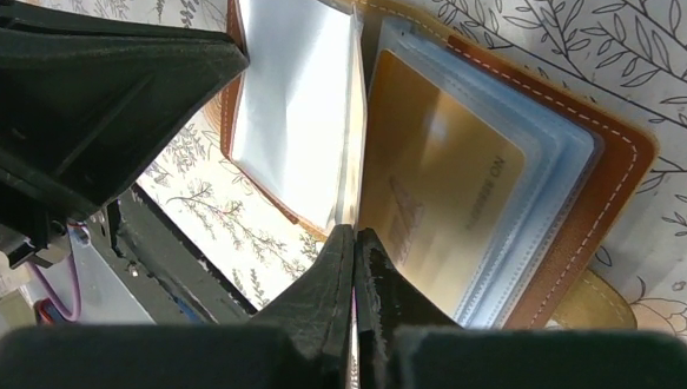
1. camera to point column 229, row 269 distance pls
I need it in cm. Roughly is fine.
30
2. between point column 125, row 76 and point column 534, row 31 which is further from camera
point column 125, row 76
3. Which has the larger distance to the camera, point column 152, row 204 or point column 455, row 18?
point column 152, row 204
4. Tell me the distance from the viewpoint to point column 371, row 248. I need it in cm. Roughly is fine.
12
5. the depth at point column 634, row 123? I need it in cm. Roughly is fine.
12
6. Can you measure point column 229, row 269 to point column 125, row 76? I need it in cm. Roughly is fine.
15
